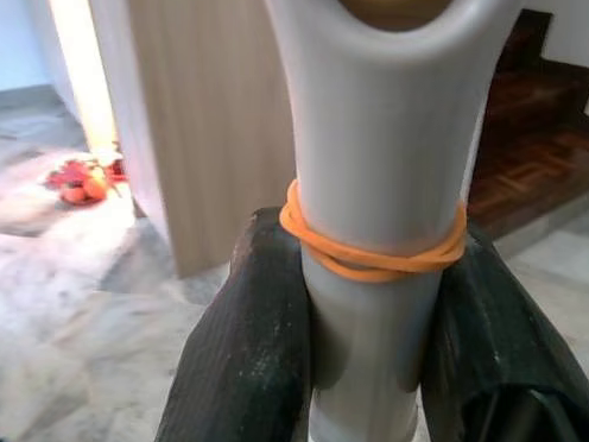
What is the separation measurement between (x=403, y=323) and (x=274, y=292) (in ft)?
0.062

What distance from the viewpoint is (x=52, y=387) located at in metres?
1.124

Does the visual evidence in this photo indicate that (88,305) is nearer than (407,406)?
No

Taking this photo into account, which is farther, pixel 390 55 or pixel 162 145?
pixel 162 145

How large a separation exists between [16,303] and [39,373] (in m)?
0.296

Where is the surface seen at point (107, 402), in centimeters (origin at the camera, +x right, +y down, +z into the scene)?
(-40.1, 39.0, 108.8)

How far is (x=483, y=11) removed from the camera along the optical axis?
63 millimetres

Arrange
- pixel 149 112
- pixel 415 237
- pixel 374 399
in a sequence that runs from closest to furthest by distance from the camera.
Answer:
pixel 415 237 → pixel 374 399 → pixel 149 112

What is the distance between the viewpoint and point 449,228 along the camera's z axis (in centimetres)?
6.1

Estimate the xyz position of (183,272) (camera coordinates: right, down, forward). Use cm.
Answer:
(-31.5, 14.6, 141.0)

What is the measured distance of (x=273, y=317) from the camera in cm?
6.4

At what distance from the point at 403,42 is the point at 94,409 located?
3.871ft

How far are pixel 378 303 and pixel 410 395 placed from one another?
31 millimetres

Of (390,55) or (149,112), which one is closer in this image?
(390,55)

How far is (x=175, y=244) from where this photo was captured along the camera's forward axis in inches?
53.10

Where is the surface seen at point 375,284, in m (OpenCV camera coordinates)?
(0.011, 0.008, 0.063)

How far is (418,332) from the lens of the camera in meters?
0.073

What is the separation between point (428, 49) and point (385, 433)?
7.0 cm

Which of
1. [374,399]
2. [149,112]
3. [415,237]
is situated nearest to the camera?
[415,237]

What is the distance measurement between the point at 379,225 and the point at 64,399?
3.993 ft

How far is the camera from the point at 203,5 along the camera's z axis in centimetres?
105.4

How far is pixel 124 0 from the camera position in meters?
1.010

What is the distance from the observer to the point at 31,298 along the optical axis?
1381 millimetres
